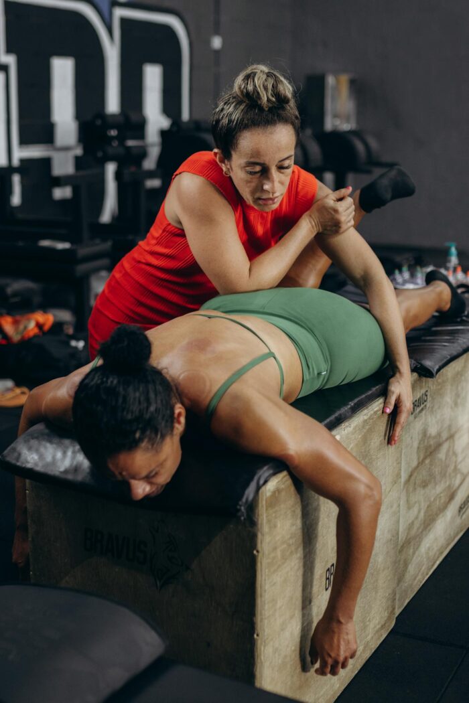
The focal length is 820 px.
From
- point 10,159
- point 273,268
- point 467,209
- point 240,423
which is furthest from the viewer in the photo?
point 467,209

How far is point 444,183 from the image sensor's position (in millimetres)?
7441

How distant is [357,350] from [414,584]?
695 millimetres

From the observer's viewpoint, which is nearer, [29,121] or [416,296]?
[416,296]

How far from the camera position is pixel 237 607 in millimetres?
1438

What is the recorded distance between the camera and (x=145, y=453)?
4.25 feet

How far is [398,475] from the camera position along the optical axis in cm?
192

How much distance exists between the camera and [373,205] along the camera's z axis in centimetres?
236

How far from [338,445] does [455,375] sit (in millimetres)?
903

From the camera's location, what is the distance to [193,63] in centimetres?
668

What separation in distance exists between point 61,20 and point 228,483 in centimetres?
480

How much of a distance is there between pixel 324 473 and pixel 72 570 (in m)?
0.56

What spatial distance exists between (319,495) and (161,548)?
306mm

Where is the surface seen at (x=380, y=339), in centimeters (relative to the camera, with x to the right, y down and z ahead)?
(35, -3, 198)

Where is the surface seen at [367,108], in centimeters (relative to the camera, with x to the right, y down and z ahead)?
(125, -228, 766)

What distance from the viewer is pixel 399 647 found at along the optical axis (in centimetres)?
192

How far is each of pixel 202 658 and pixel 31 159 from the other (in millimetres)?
4403

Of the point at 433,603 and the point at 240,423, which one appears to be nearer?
the point at 240,423

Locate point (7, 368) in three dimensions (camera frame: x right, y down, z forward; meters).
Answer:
(-1.02, 0.08, 3.67)

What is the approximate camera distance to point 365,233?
789 cm

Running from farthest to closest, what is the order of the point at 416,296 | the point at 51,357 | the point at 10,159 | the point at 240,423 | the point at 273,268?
the point at 10,159 > the point at 51,357 > the point at 416,296 > the point at 273,268 > the point at 240,423

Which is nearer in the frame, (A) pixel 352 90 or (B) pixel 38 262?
(B) pixel 38 262

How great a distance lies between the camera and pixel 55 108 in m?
5.42
